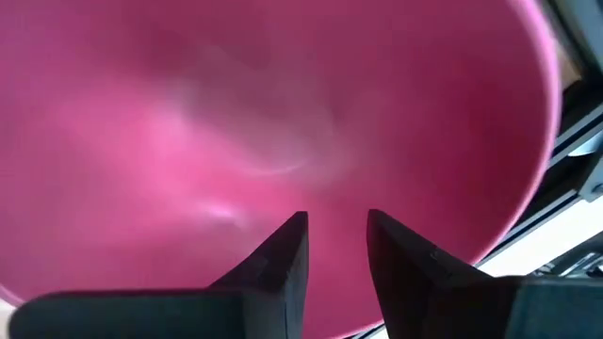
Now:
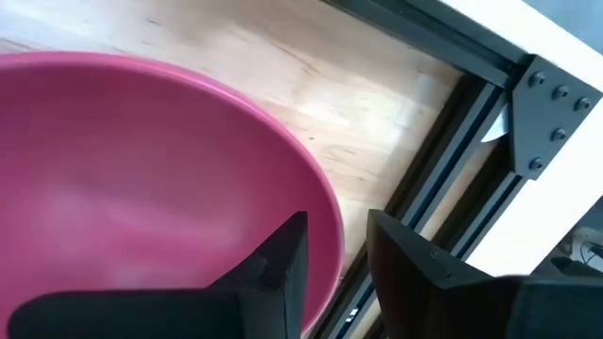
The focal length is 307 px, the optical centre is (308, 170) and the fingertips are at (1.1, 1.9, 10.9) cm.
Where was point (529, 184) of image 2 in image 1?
[582, 204]
